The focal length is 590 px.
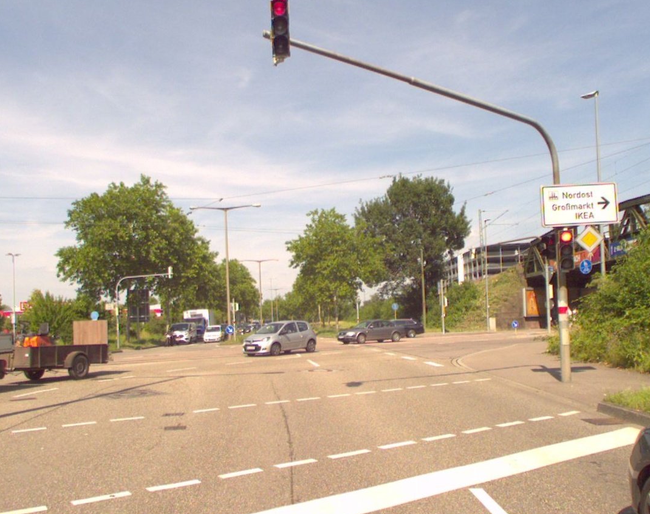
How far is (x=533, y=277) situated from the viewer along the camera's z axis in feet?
198

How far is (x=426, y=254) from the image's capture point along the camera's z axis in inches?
2528

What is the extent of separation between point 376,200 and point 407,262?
312 inches

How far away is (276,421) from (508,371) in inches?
338

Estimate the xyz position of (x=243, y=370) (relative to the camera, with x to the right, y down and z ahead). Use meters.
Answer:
(-2.47, 3.36, 17.34)

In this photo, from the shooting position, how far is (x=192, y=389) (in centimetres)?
1263

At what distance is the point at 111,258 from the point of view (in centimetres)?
4556

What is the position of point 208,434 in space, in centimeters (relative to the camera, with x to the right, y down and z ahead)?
(-155, 231, 751)

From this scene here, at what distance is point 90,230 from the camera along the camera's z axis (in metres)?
44.1

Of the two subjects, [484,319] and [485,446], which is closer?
[485,446]

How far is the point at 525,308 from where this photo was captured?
58756 millimetres

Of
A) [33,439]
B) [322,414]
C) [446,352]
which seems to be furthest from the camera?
[446,352]

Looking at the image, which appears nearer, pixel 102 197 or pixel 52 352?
pixel 52 352

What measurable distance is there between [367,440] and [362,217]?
178 ft

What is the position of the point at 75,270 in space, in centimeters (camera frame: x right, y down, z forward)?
(-1895, 103, 4362)

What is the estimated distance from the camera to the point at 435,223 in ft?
211

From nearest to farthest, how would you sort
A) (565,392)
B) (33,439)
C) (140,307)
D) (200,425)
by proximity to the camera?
(33,439)
(200,425)
(565,392)
(140,307)

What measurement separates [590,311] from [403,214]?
47075mm

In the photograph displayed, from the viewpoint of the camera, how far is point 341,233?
57248 mm

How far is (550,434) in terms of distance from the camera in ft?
24.0

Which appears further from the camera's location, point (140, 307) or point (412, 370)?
point (140, 307)

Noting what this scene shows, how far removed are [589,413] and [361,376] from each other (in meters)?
6.62

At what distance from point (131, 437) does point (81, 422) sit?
1.78 metres
